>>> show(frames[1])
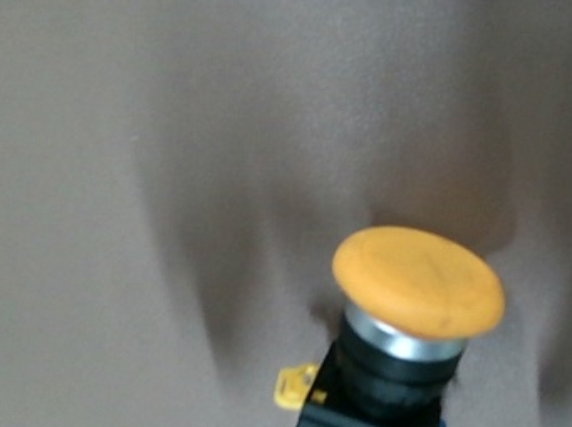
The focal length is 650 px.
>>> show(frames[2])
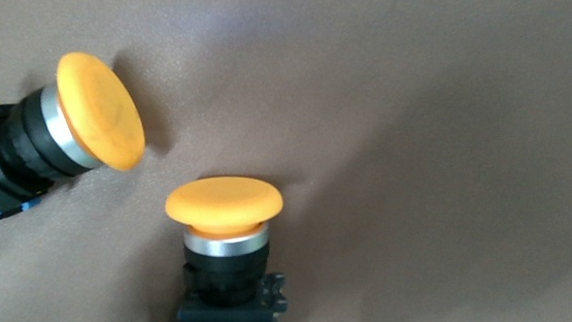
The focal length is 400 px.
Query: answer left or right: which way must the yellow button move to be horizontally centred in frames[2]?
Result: right
